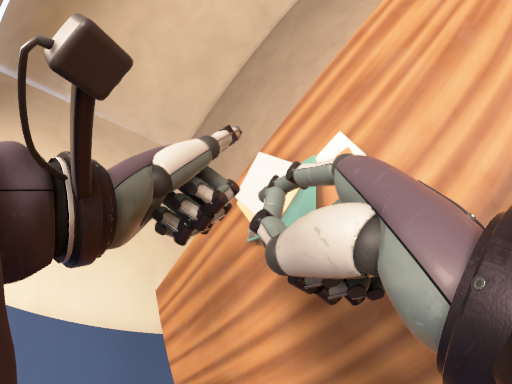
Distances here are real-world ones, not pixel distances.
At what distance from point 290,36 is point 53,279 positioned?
254.1 centimetres

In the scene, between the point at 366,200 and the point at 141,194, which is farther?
the point at 141,194

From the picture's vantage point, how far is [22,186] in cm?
7.2

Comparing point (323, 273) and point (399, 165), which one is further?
point (399, 165)

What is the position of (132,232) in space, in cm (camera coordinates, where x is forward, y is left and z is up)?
(15.0, 8.0, -2.6)

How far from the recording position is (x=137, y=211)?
13.8cm

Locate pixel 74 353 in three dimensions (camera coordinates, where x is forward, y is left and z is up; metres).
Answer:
(0.517, 0.549, -0.488)

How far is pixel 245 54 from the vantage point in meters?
2.502

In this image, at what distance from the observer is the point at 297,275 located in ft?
0.361

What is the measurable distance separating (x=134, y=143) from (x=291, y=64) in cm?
164.1

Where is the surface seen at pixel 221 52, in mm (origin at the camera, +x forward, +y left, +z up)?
(2400, 366, 1480)

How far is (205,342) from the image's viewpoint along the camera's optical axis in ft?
1.241

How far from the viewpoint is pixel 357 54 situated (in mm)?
341

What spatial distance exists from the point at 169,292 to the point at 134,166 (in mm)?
467

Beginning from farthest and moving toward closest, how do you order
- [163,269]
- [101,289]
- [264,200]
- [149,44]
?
[149,44]
[163,269]
[101,289]
[264,200]

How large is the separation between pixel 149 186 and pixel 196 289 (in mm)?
359

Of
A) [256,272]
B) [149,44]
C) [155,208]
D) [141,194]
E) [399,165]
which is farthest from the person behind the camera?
[149,44]

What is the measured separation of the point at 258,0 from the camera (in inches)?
84.68

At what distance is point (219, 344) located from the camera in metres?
0.353

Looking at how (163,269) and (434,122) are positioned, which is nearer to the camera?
(434,122)

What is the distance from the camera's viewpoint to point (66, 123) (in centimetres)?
170.6

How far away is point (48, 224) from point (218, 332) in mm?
354

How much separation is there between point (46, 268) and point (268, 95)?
1.916 metres
